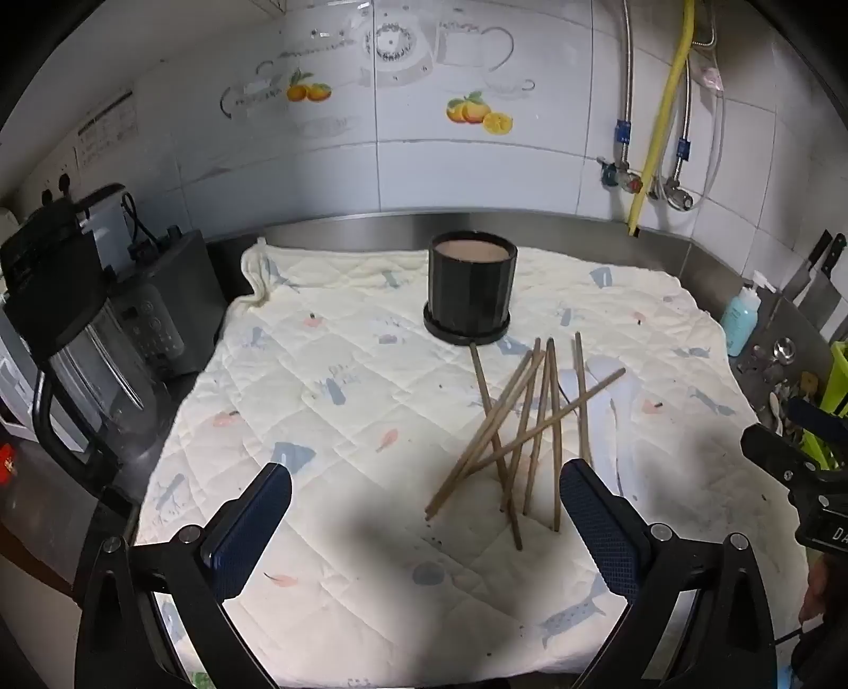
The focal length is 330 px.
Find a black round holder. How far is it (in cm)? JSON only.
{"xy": [472, 266], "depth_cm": 32.3}
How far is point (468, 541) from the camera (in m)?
0.223
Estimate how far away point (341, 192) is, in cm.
42.6
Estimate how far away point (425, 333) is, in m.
0.407
